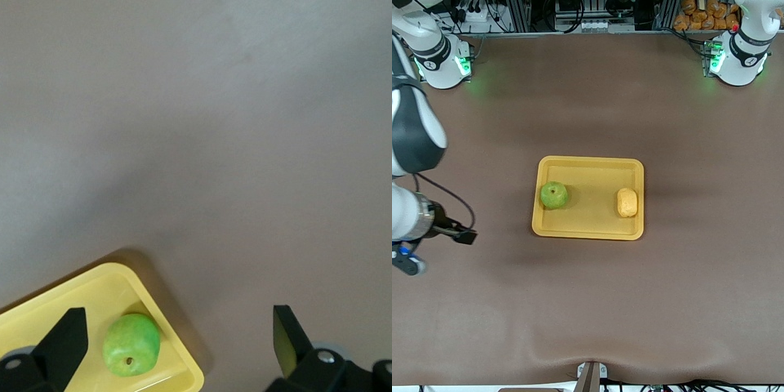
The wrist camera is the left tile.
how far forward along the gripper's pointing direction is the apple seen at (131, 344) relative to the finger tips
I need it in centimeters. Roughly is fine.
23 cm
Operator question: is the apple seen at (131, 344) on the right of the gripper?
no
